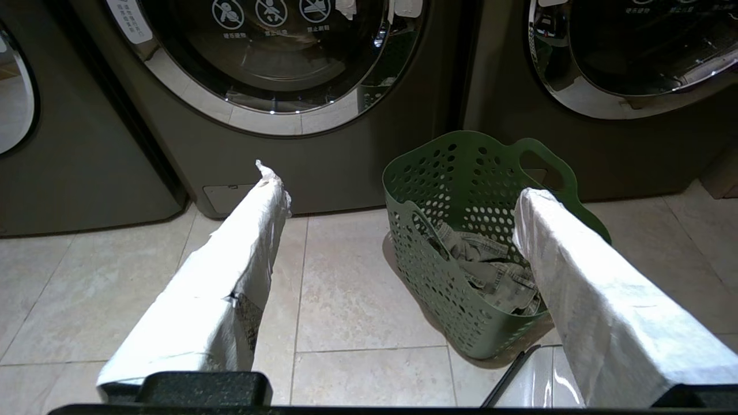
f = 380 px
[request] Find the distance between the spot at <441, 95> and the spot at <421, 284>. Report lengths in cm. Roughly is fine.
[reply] About 41 cm apart.
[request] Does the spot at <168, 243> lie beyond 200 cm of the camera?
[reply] nope
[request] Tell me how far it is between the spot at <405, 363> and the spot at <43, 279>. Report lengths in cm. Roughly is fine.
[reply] Approximately 95 cm.
